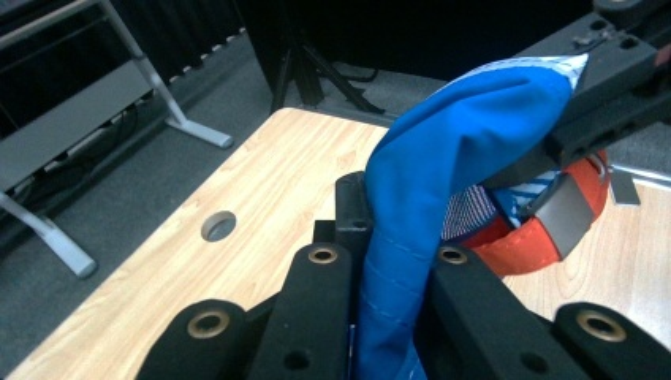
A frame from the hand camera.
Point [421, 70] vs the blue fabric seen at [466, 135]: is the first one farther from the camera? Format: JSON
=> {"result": true}
